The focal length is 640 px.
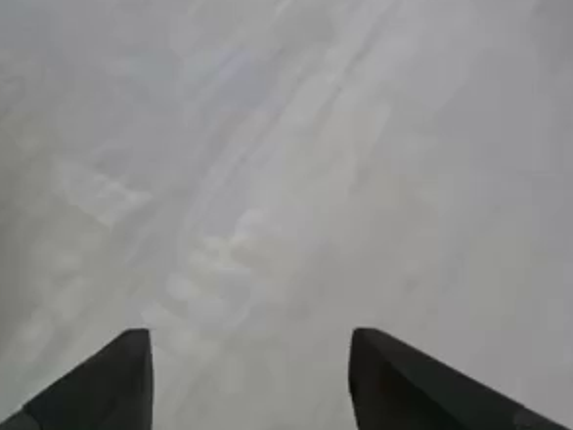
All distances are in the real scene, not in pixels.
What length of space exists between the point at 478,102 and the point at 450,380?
153 mm

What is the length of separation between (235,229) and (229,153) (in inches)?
1.04

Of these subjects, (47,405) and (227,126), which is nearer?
(47,405)

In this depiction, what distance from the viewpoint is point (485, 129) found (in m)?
0.215

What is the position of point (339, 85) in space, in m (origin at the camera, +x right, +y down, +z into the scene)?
(0.016, -0.042, 0.213)

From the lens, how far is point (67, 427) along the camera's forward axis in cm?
6.6

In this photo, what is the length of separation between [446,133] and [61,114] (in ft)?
0.393

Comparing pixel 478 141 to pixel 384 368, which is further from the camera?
pixel 478 141

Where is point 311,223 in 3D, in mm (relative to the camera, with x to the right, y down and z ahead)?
(6, 3, 181)

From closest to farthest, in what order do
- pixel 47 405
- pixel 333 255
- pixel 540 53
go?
pixel 47 405 → pixel 333 255 → pixel 540 53

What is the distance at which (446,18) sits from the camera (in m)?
0.248

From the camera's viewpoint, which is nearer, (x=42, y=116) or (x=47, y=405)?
(x=47, y=405)

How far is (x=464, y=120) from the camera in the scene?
215 mm

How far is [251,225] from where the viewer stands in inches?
6.95

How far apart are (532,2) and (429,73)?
0.243 feet

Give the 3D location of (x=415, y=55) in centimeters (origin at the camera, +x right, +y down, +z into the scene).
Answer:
(4.3, -5.5, 23.0)

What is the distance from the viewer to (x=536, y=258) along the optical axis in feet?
0.625

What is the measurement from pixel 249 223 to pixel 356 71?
0.073 m

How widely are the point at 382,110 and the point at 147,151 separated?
7.7 cm

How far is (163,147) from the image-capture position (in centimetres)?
18.5

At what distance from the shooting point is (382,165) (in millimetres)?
198

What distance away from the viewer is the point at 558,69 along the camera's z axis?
241 millimetres

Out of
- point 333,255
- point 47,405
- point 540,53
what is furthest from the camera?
point 540,53
